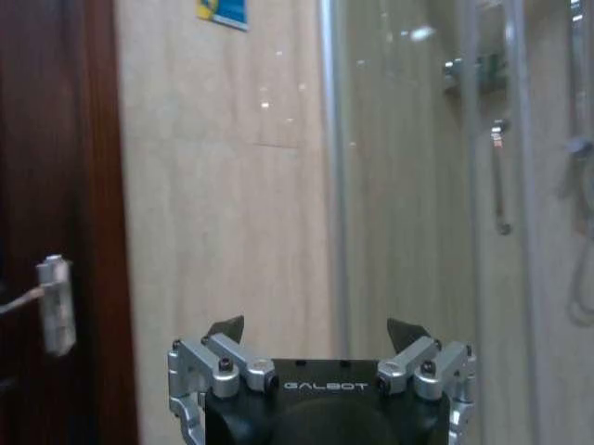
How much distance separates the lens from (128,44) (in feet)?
1.966

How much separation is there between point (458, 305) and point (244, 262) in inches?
18.40

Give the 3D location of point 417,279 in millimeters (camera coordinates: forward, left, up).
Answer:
(664, -252, -88)

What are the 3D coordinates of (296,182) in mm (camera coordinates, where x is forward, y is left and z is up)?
(820, 15, 89)

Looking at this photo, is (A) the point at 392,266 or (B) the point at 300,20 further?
(B) the point at 300,20

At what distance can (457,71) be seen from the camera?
1.890ft

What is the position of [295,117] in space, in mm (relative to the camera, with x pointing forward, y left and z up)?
(824, 18, 222)

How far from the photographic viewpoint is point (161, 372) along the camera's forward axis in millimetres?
617

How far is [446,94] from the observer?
59.7 cm

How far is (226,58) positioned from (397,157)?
43.8 centimetres

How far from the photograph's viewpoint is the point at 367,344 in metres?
0.788

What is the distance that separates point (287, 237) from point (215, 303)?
8.76 inches

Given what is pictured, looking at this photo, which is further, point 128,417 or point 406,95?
point 406,95

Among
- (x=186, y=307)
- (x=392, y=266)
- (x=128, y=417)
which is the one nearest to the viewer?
(x=128, y=417)

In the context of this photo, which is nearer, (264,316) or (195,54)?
(195,54)

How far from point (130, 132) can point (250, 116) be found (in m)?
0.267

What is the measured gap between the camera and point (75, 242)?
2.023ft

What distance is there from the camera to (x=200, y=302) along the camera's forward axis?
2.182 ft

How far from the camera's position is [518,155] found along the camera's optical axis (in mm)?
526

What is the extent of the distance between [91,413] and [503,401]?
74.9 centimetres

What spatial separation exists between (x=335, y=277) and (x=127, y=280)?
0.508 m

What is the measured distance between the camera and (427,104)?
63.3 cm

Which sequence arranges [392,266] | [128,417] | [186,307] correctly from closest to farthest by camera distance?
[128,417] → [186,307] → [392,266]
